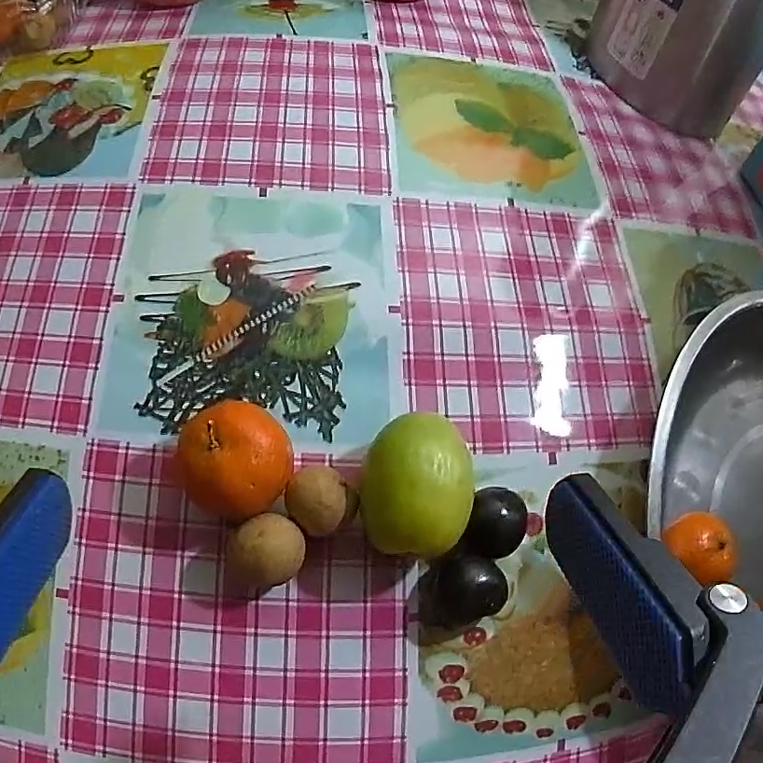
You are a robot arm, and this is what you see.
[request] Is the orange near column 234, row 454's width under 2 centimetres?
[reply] No.
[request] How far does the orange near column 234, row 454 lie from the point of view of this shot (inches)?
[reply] It's 6.9 inches away.
